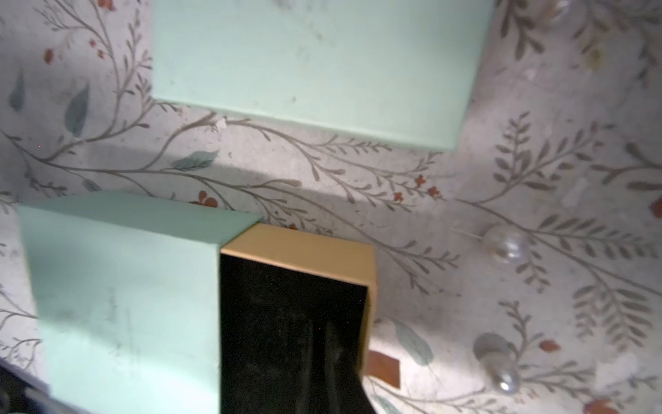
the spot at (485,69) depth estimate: 8.1 cm.
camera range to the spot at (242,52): 6.4 cm.
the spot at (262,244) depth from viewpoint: 8.9 cm.
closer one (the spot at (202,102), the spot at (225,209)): The spot at (202,102).
